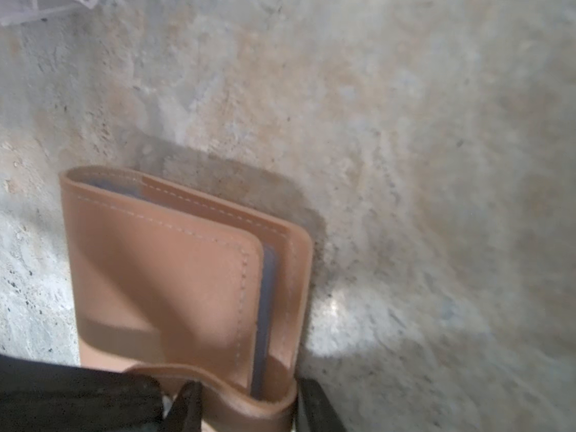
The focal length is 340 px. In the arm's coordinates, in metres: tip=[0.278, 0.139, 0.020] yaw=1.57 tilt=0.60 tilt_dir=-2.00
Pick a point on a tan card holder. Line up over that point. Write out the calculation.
Tan card holder: at (192, 272)
Where the gripper would land: (260, 384)
Error right in the picture ≈ -0.022 m
Error up in the picture ≈ 0.029 m
Picture right, in the arm's axes = (cos(yaw), sin(yaw)) = (cos(1.57), sin(1.57)) = (0.001, 1.000)
Picture up, in the arm's axes = (-sin(yaw), cos(yaw)) = (-1.000, 0.001)
Move = error right * picture right + error up * picture up = -0.022 * (0.001, 1.000) + 0.029 * (-1.000, 0.001) = (-0.029, -0.022) m
Goal = tip + move = (0.278, 0.139) + (-0.029, -0.022) = (0.249, 0.117) m
Distance to move = sqrt((-0.029)^2 + (-0.022)^2) = 0.036 m
Lined up to begin with (within 0.02 m)? 0.036 >= 0.02, so no
